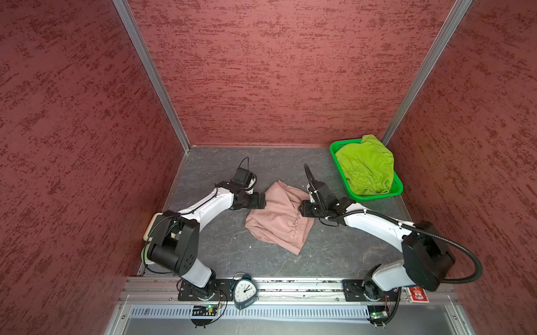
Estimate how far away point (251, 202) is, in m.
0.812
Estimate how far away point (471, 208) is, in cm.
69.6
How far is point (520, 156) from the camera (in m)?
0.558
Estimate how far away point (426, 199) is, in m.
0.902
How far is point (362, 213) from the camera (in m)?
0.569
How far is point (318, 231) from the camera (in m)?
0.907
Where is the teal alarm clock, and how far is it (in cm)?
(244, 290), 71.7 cm
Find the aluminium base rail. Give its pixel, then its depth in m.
(152, 290), 0.768 m
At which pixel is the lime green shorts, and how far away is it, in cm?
(367, 166), 108.9 cm
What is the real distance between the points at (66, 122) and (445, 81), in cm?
127.9
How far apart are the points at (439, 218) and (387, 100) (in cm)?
59.2
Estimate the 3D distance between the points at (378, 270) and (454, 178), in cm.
46.5
